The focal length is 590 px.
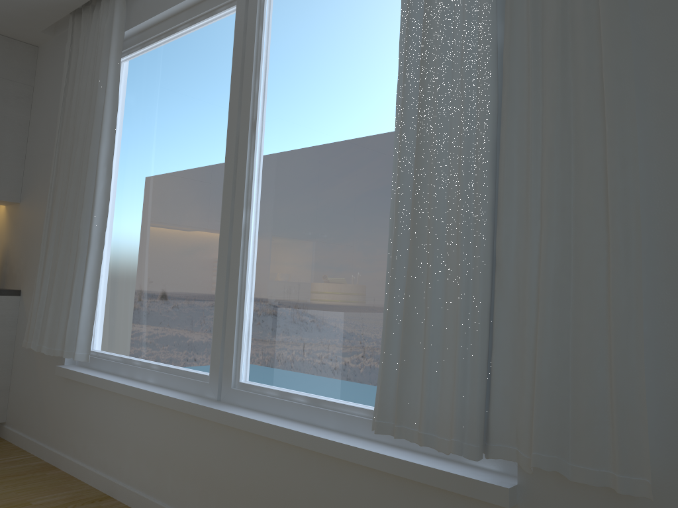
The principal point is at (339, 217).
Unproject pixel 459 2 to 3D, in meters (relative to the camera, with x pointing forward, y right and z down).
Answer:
(1.77, 0.36, -0.65)

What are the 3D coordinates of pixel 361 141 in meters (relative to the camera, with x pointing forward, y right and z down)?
(2.18, 0.09, -0.28)

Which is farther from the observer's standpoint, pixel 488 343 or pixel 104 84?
pixel 104 84

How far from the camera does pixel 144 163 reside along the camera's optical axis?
3.22 meters

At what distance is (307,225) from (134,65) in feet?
5.94

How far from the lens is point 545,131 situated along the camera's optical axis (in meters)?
1.52

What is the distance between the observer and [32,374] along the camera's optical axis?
3.62m

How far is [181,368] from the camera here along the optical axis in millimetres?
2753

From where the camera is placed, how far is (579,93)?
4.92ft

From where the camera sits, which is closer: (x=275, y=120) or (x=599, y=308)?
(x=599, y=308)

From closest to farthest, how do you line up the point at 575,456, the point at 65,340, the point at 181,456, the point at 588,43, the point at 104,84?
the point at 575,456 < the point at 588,43 < the point at 181,456 < the point at 65,340 < the point at 104,84

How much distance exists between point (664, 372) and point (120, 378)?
8.20 ft

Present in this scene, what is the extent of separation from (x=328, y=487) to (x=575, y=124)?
1.39m

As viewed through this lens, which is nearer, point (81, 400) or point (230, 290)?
point (230, 290)

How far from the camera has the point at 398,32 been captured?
213 cm

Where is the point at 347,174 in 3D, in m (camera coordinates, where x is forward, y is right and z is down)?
(2.21, 0.03, -0.16)

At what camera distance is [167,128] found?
10.2 feet

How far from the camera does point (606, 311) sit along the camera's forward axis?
4.55 feet

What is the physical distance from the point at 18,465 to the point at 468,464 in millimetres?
2719

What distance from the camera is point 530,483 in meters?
1.52

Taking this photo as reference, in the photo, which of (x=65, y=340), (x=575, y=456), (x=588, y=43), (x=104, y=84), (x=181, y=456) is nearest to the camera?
(x=575, y=456)

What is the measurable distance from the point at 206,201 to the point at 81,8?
1.89m

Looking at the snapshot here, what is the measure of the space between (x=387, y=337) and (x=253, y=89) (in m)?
1.38
